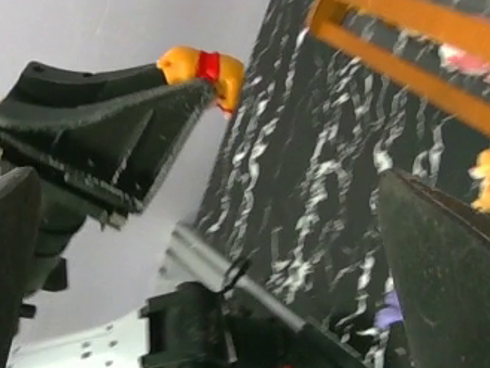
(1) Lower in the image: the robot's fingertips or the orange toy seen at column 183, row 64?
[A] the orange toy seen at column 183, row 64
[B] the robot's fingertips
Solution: B
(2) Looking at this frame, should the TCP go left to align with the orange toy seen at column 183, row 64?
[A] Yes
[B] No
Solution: A
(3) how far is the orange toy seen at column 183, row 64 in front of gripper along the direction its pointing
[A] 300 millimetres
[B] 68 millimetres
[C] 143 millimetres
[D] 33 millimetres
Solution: C
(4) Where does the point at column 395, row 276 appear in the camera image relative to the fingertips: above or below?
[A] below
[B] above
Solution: A
